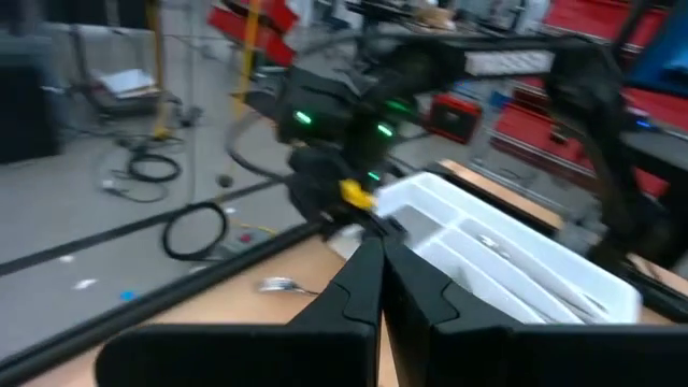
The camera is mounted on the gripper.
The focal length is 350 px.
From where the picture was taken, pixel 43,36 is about one hundred eighty-six centimetres away.
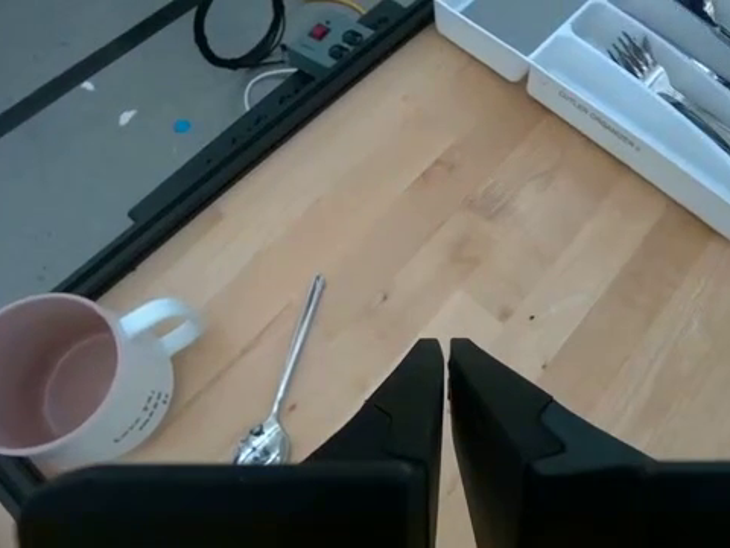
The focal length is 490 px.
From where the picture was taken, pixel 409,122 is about forty-six centimetres away.
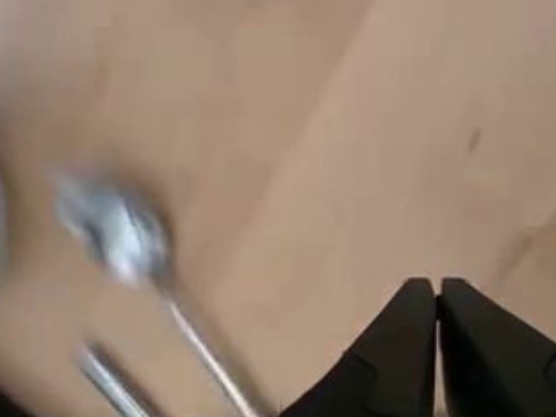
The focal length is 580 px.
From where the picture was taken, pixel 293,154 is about twenty-two centimetres away.
